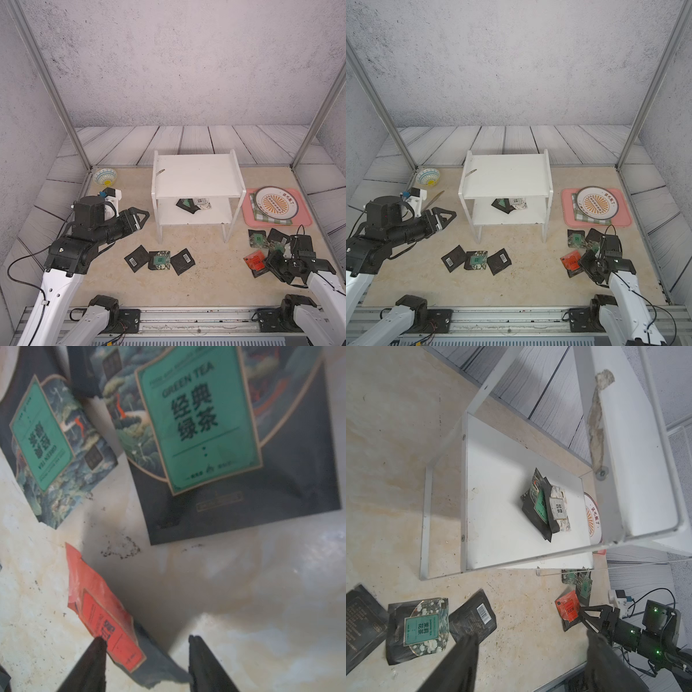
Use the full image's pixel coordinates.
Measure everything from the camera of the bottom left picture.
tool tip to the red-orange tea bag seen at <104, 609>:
28 mm
